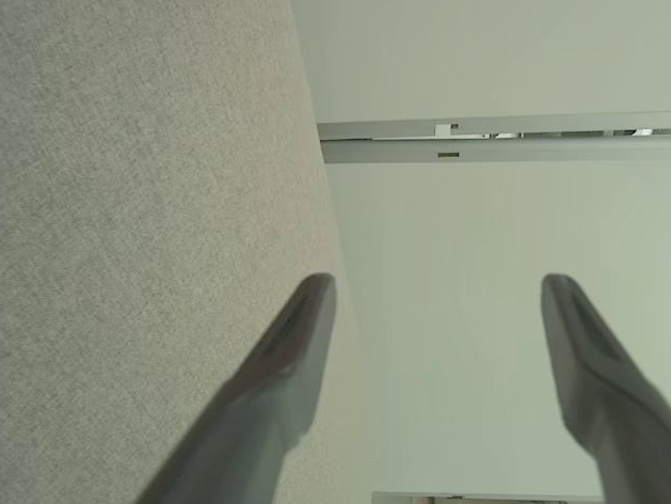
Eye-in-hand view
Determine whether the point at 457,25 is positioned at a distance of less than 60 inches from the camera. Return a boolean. True
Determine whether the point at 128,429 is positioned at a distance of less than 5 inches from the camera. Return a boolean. False
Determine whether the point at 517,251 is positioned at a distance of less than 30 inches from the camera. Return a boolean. False
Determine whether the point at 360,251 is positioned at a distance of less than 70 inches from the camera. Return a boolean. True
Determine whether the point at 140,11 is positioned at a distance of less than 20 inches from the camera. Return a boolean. True
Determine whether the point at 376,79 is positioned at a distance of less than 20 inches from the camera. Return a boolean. False
